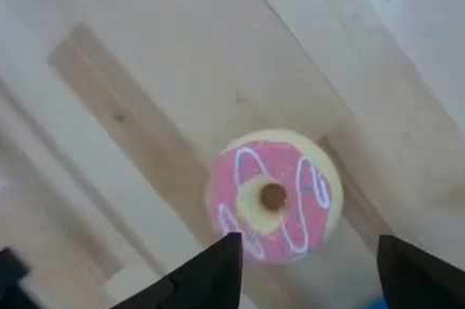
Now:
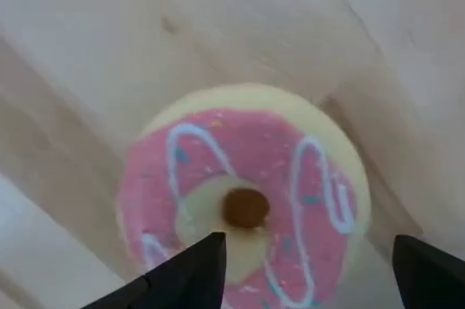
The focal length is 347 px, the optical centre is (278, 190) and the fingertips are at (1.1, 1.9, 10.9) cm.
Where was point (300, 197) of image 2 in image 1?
[300, 187]
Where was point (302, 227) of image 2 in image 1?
[302, 204]
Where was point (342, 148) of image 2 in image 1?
[324, 163]
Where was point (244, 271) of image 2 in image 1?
[270, 228]
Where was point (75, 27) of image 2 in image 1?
[191, 98]
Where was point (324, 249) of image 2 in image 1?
[314, 217]
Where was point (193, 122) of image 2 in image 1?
[248, 146]
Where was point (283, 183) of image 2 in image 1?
[291, 179]
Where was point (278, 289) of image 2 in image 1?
[289, 240]
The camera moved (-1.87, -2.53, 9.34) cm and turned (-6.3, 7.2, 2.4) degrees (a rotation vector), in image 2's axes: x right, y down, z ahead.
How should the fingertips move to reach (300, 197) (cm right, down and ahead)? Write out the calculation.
Match in image 1: (300, 187)
Lens distortion: small
Without the rotation = (300, 187) rotated by (6.3, -7.2, -2.4) degrees = (255, 149)
Parallax in y = 149 - 197 = -48 px
Pixels from centre = 149 - 190 = -41 px
Depth = (focal length * move down - pixels from centre * move ahead) / parallax = (347 * (-2.53) - (-41) * 9.34) / (-48) = (-877.91 - (-382.94)) / (-48) = -494.97 / (-48) = 10.3 cm
Right of the camera = (x - centre x) * depth / focal length = (300 - 278) * 10.3 / 347 = 0.7 cm
Down from the camera = (y - centre y) * depth / focal length = (197 - 190) * 10.3 / 347 = 0.2 cm
Offset = (right, down, depth) - fingertips = (0.7, 0.2, 10.3) - (1.1, 1.9, 10.9) = (-0.4, -1.7, -0.6) cm
Between the fingers? maybe
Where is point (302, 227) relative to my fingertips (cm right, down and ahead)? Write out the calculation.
Match in image 1: (302, 204)
Lens distortion: small
Without the rotation = (302, 204) rotated by (6.3, -7.2, -2.4) degrees = (258, 166)
Parallax in y = 166 - 227 = -61 px
Pixels from centre = 166 - 190 = -24 px
Depth = (focal length * move down - pixels from centre * move ahead) / parallax = (347 * (-2.53) - (-24) * 9.34) / (-61) = (-877.91 - (-224.16)) / (-61) = -653.75 / (-61) = 10.7 cm
Right of the camera = (x - centre x) * depth / focal length = (302 - 278) * 10.7 / 347 = 0.7 cm
Down from the camera = (y - centre y) * depth / focal length = (227 - 190) * 10.7 / 347 = 1.1 cm
Offset = (right, down, depth) - fingertips = (0.7, 1.1, 10.7) - (1.1, 1.9, 10.9) = (-0.4, -0.8, -0.2) cm
Between the fingers? yes
